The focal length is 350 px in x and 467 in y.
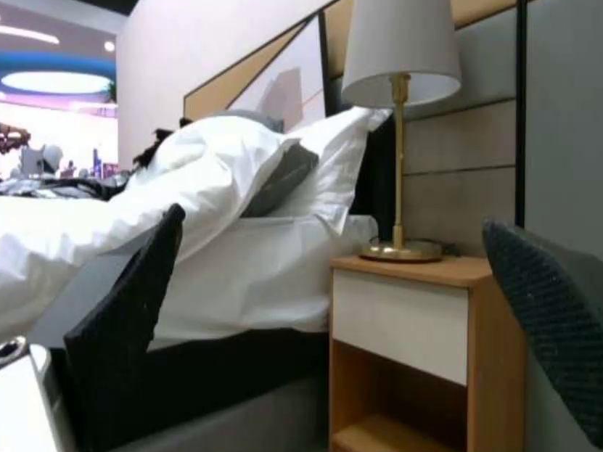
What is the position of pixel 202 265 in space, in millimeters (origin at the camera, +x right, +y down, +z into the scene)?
(-209, 63, 745)

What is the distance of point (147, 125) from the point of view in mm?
3160

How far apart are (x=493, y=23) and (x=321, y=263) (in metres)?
0.632

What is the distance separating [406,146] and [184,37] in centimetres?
196.0

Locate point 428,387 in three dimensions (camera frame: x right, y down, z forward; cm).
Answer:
(36.4, 34.9, 100.1)

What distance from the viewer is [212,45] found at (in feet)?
7.052

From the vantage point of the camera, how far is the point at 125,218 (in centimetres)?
62.9

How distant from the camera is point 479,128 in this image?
0.922 metres

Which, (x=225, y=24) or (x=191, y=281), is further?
(x=225, y=24)

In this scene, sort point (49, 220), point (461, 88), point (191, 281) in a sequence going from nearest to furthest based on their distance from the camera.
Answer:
1. point (49, 220)
2. point (191, 281)
3. point (461, 88)

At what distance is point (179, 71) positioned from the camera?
255.5 cm

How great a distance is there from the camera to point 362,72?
2.726 ft

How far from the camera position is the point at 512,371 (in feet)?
2.579

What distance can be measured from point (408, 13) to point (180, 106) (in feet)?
6.898

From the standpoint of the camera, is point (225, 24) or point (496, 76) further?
point (225, 24)

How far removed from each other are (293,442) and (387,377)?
1.050 ft

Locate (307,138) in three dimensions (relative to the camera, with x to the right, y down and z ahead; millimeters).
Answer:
(18, -208, 1143)

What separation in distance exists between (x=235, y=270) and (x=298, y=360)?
0.275 m

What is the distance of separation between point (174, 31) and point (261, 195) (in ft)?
6.957

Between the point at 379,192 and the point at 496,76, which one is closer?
the point at 496,76

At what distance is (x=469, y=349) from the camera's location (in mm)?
653

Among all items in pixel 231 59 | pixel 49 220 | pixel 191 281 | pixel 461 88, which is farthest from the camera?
pixel 231 59

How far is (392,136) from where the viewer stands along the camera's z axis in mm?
1108
